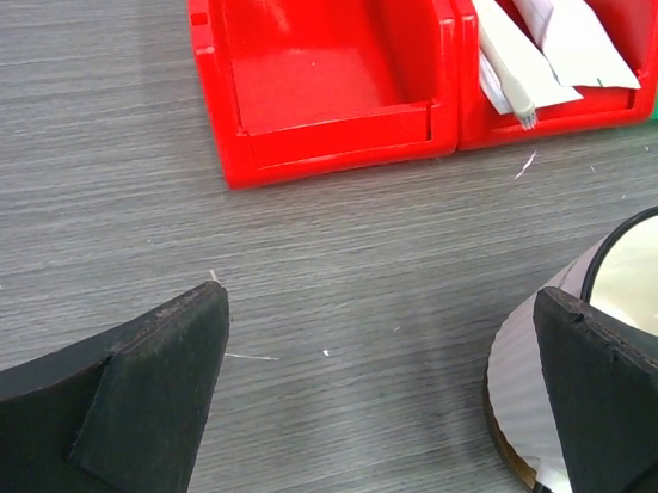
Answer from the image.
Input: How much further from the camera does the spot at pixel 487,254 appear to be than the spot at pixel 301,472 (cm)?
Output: 4.0 cm
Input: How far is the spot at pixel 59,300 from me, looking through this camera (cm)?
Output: 26.3 cm
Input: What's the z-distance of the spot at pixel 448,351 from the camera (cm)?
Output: 25.3 cm
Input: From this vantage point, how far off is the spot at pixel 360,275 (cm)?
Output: 26.9 cm
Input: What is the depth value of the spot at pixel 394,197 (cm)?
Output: 28.6 cm
